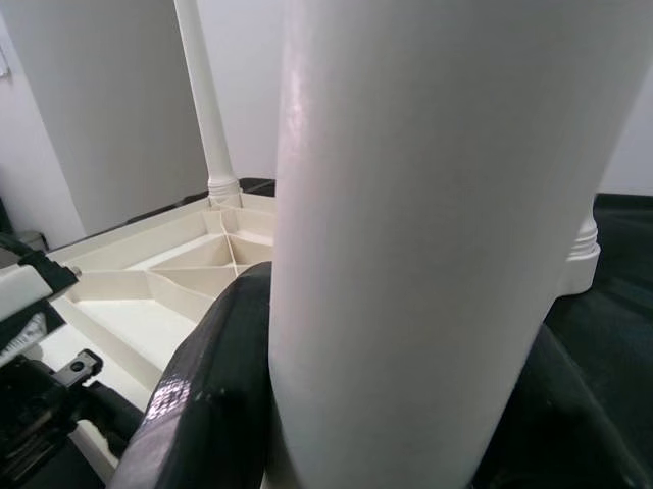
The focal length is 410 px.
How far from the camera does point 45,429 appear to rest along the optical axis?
177mm

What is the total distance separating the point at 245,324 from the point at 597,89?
0.179 ft

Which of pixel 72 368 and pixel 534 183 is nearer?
pixel 534 183

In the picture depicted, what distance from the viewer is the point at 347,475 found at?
0.056 metres

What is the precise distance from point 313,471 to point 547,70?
0.057 metres

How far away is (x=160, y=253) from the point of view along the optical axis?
17.39 inches

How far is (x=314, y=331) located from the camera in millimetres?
52

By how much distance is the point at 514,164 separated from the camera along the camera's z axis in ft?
0.146

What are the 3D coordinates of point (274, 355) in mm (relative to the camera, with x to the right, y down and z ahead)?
(-7, 16, 57)

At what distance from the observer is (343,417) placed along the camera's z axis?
53 mm

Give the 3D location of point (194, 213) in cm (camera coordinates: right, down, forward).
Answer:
(-14.7, -2.8, 46.5)

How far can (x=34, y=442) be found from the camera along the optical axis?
0.174 meters

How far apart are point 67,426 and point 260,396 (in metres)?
0.182

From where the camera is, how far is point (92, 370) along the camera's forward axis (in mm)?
200

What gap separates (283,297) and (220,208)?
1.436 feet

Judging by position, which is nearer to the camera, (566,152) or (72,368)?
(566,152)
